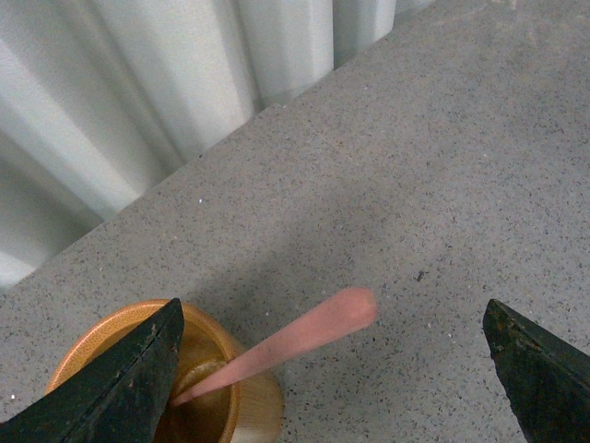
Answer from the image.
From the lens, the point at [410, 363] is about 258 millimetres away.
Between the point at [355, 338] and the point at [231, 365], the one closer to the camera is the point at [231, 365].
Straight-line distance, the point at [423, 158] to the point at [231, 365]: 278 millimetres.
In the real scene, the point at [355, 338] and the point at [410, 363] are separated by 42 millimetres, point to point.
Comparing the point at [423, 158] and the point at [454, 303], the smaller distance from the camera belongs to the point at [454, 303].
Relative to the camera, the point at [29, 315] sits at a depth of 306 millimetres.
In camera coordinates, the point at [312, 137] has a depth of 368 millimetres.
